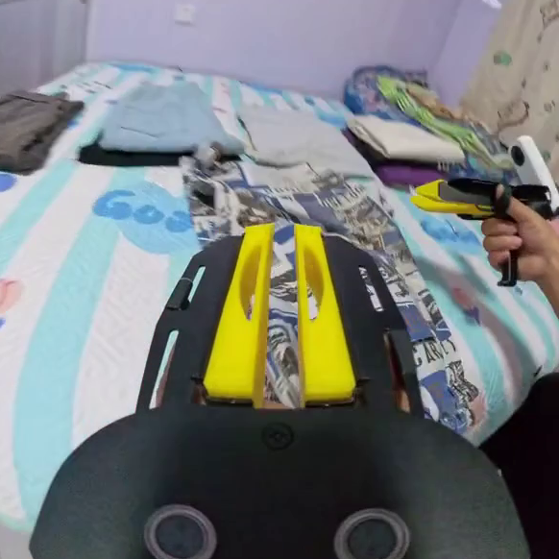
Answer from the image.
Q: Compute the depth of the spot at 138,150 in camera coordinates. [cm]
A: 50.6 centimetres
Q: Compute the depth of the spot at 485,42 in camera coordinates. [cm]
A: 94.2 centimetres
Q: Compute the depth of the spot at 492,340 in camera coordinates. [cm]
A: 44.9 centimetres
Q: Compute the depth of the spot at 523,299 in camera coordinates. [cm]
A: 57.5 centimetres
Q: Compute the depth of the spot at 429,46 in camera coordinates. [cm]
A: 130.7 centimetres
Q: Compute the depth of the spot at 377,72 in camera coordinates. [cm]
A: 138.1 centimetres
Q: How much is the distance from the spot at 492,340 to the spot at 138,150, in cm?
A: 85.8 centimetres
